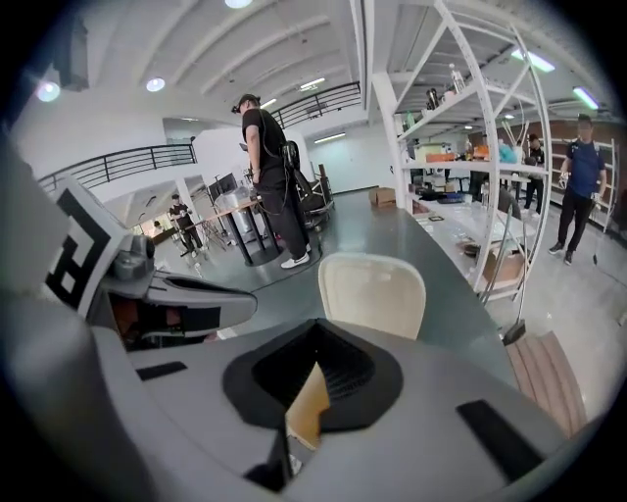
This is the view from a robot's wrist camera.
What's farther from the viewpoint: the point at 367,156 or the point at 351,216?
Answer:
point at 367,156
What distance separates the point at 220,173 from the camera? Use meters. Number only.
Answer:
3.83
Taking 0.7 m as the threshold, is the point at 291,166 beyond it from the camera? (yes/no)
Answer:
Yes
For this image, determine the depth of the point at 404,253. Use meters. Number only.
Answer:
1.22
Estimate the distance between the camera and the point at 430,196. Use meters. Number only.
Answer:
1.44
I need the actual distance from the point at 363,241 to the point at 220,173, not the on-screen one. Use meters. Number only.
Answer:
4.65
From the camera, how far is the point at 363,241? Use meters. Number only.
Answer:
1.61
